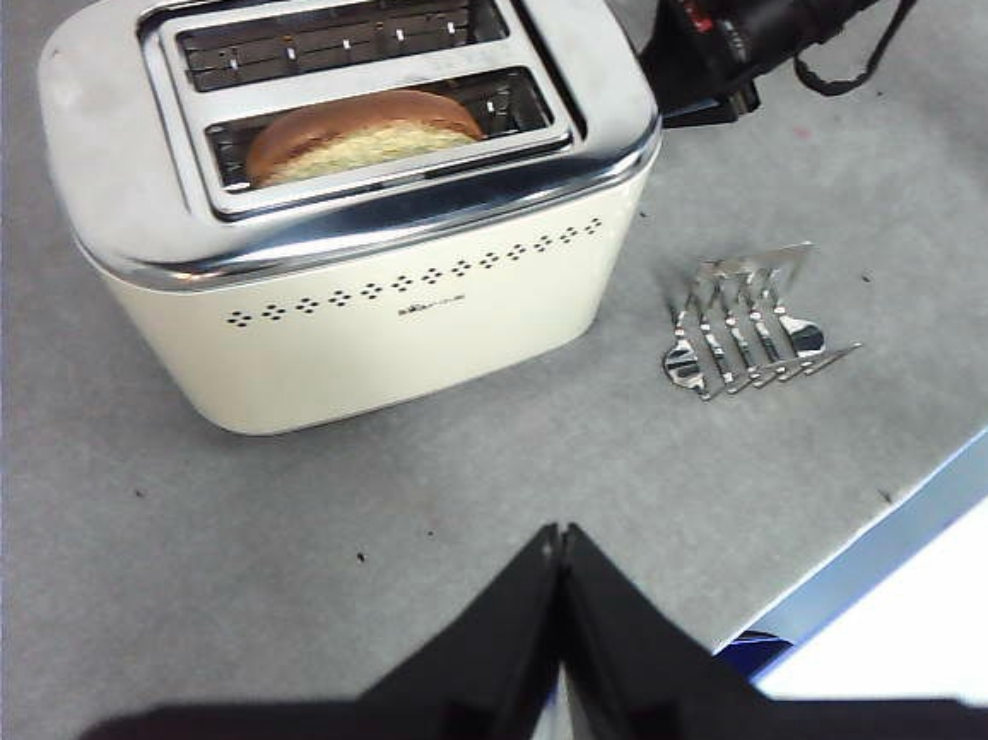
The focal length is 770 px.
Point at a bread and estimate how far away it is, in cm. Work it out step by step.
Pixel: (378, 127)
Opposite edges: (248, 155), (464, 109)
Apparent size = sqrt((464 - 248)^2 + (155 - 109)^2) = 221 px
Actual size: about 9.1 cm
Distance = focal length * actual size / apparent size = 770 * 9.1 / 221 = 31.7 cm
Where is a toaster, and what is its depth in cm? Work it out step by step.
Pixel: (298, 305)
Opposite edges: (77, 245), (656, 100)
Apparent size = sqrt((656 - 77)^2 + (245 - 100)^2) = 597 px
Actual size: about 23.9 cm
Distance = focal length * actual size / apparent size = 770 * 23.9 / 597 = 30.8 cm
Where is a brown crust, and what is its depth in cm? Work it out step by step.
Pixel: (310, 127)
Opposite edges: (248, 153), (464, 108)
Apparent size = sqrt((464 - 248)^2 + (153 - 108)^2) = 221 px
Actual size: about 9.1 cm
Distance = focal length * actual size / apparent size = 770 * 9.1 / 221 = 31.7 cm
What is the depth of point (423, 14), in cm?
36.5
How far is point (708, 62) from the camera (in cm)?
48.0
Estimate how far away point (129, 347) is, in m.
0.451
